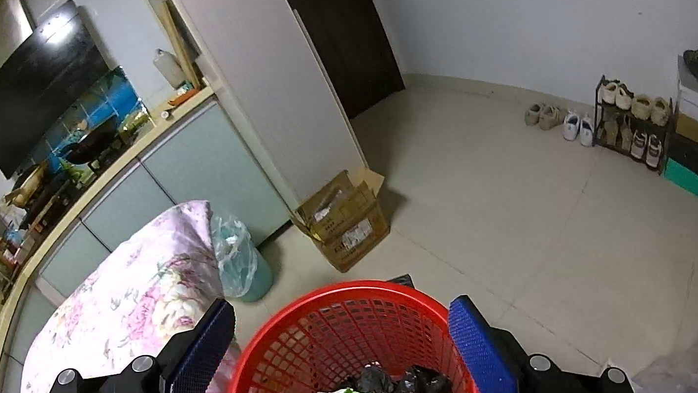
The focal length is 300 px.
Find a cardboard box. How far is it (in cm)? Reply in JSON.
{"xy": [343, 217], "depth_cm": 103.8}
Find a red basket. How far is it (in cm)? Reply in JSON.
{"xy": [337, 329], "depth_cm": 28.4}
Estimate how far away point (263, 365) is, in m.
0.250
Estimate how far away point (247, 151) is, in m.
1.184
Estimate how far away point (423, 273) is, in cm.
100.3
